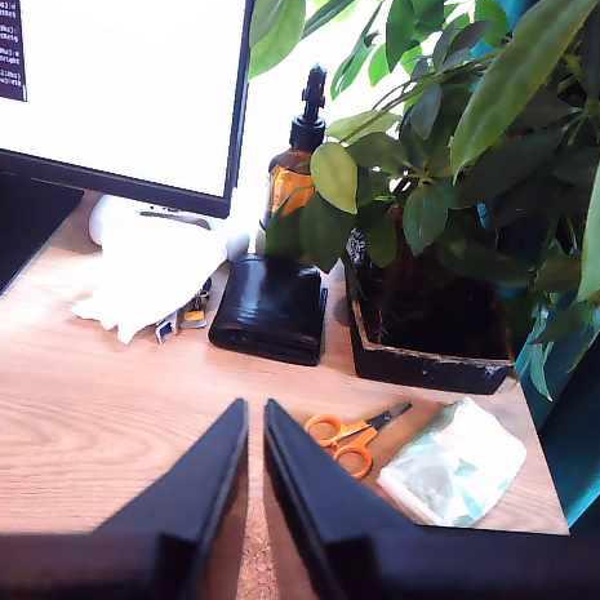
Operator: Can I get the width of the black wallet located at (x=270, y=312)? Round it. Spell it out.
Robot: nine centimetres
